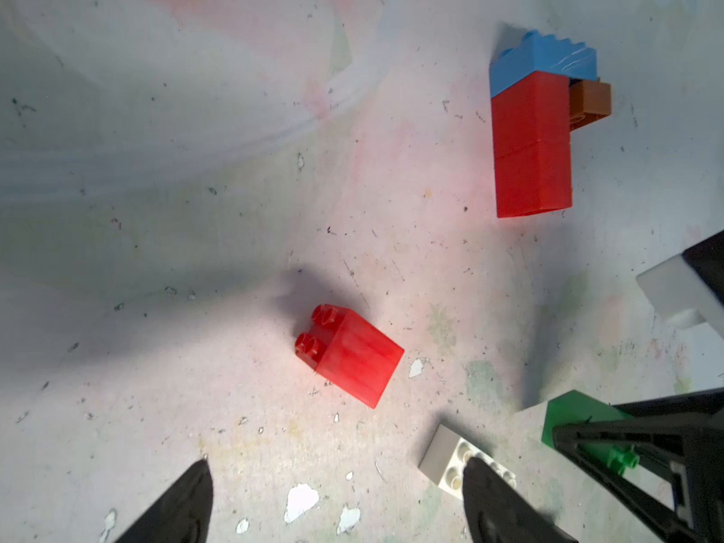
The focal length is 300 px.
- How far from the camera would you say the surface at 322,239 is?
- Approximately 166 millimeters.
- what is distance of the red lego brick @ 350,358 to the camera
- Approximately 140 millimeters.
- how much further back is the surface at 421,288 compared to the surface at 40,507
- Approximately 89 millimeters.
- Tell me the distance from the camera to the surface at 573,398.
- Approximately 212 millimeters.
